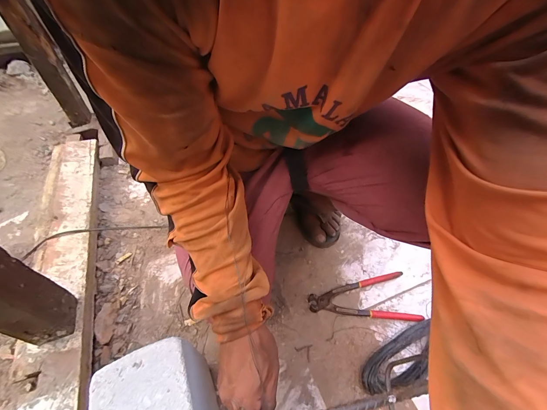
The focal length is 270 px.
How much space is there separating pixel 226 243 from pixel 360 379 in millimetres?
355

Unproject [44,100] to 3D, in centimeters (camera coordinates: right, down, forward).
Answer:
(-95.2, -43.4, 111.0)

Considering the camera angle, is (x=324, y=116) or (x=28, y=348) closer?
(x=324, y=116)

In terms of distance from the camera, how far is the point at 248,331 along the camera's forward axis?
301 mm

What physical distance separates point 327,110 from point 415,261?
0.487m

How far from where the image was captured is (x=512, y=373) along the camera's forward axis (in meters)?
0.160

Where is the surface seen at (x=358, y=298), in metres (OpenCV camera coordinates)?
(0.175, 0.193, 0.550)

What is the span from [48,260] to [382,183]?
0.647m

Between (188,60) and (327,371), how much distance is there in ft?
1.665

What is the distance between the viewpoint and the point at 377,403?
0.268 metres

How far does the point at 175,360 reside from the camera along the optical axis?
29.9 cm

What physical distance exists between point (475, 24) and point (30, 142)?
3.996 ft

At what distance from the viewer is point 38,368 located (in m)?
0.420

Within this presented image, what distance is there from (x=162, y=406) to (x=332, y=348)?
31.8 cm

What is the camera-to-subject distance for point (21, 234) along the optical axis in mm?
654

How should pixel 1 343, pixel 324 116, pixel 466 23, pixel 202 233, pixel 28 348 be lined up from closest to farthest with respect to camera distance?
1. pixel 466 23
2. pixel 324 116
3. pixel 202 233
4. pixel 28 348
5. pixel 1 343

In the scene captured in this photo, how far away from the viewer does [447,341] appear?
0.196 m

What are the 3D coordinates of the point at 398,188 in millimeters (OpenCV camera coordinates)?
(141, -19, 301)

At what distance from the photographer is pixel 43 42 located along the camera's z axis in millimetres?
685

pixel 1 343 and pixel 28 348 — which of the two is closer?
pixel 28 348

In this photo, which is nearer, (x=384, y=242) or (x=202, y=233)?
(x=202, y=233)

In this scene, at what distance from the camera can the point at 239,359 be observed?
0.946 feet

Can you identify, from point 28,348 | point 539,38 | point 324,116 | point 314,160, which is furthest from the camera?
point 28,348
